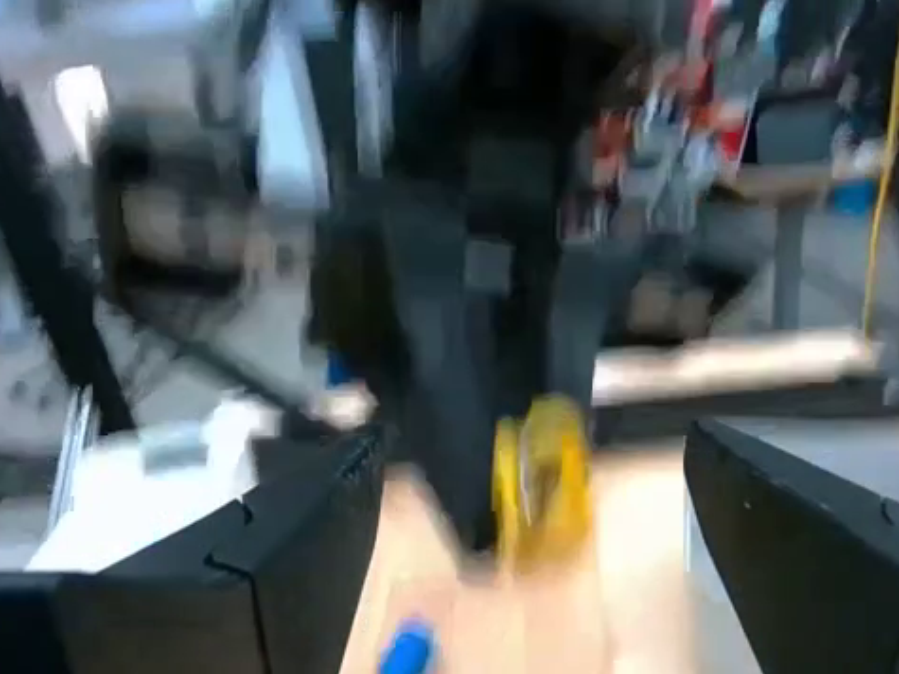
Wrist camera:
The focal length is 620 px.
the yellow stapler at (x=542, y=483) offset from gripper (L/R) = right: 0.1 centimetres
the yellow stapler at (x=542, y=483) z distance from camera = 10.3 centimetres
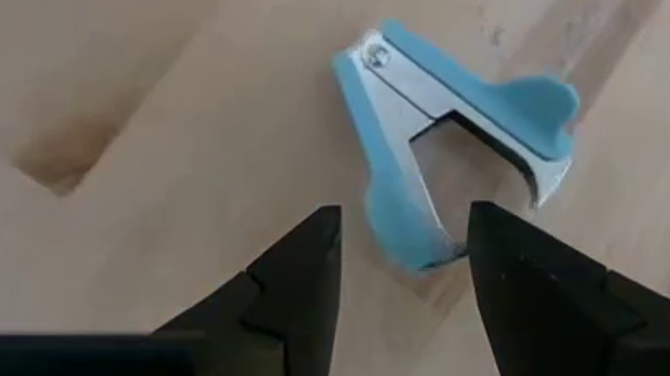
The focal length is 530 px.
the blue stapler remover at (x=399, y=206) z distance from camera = 11.1 centimetres
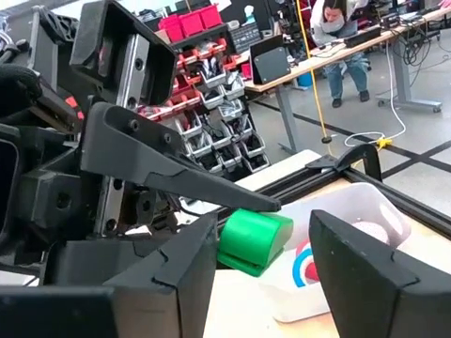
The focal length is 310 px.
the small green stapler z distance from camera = 10.0 centimetres
